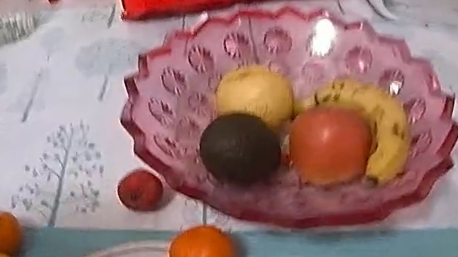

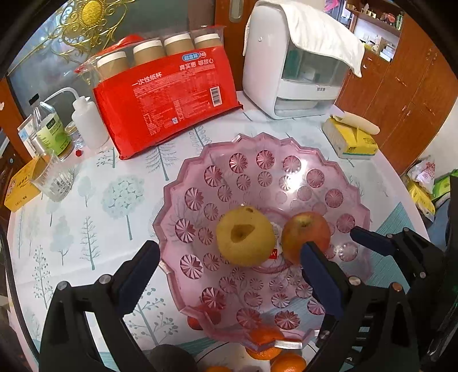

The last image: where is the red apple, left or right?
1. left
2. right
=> 2
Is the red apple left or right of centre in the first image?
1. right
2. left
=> 1
